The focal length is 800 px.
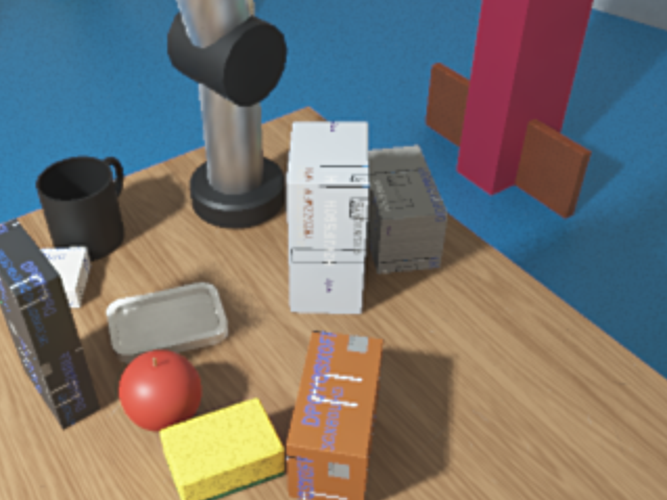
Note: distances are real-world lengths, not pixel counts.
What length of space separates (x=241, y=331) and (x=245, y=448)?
17.2 centimetres

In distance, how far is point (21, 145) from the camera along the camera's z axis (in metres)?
2.695

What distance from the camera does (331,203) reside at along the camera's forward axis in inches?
28.67

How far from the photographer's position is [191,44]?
0.799m

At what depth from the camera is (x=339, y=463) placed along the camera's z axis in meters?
0.617

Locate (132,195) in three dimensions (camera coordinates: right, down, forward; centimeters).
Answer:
(-24.6, -6.7, 96.5)

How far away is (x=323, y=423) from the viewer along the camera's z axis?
2.061 ft

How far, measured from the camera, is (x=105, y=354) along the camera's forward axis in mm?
772

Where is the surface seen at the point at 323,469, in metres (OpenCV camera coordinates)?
(-0.009, 0.172, 0.627)

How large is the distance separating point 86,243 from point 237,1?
303mm

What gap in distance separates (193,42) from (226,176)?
0.160 m

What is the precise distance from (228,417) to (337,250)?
19.2cm

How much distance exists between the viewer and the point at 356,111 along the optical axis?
285.5 cm

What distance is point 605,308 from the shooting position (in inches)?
84.97

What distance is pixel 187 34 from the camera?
804mm

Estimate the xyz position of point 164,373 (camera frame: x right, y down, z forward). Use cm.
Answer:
(-14.5, 10.5, 67.2)
